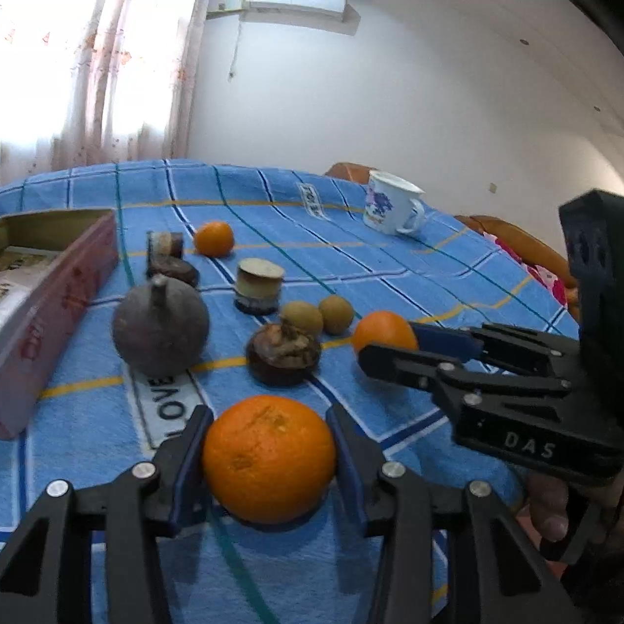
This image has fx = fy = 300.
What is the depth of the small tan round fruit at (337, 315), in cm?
20.0
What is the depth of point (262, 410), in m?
0.10
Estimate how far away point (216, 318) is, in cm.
19.6
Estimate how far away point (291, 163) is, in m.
2.25
